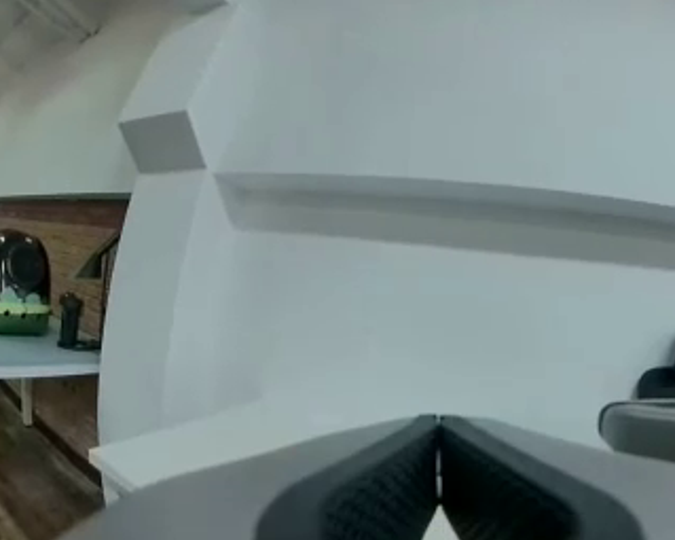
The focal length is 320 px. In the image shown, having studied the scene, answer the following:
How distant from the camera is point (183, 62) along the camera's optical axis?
103.0 cm

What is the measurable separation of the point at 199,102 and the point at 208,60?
153mm

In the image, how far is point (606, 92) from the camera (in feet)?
2.100

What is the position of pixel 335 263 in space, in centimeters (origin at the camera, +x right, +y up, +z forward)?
(-0.8, 2.0, 104.7)

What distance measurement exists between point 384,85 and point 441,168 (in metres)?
0.354

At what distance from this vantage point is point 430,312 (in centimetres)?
90.8

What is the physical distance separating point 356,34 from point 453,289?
95.2cm

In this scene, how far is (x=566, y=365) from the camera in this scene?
0.731 meters

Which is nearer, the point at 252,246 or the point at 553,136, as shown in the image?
the point at 553,136

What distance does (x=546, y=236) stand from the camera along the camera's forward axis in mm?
802

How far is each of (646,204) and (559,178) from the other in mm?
269

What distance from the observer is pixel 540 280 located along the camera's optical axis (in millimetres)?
794

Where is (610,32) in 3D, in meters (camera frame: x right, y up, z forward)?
(0.848, 0.829, 0.648)

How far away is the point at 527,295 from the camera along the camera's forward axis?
804 millimetres

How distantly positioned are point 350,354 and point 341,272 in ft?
0.849

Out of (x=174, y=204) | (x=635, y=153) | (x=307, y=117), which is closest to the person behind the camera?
(x=635, y=153)

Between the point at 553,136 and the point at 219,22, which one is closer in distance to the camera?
the point at 553,136

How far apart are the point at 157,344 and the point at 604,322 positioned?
4.549ft

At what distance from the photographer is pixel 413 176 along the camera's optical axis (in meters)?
0.828

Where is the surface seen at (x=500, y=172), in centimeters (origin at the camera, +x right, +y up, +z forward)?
(41.5, 26.2, 73.7)

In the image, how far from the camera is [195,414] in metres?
1.116

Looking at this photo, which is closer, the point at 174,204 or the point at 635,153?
the point at 635,153

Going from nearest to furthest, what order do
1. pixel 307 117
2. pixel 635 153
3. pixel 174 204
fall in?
pixel 635 153 < pixel 307 117 < pixel 174 204
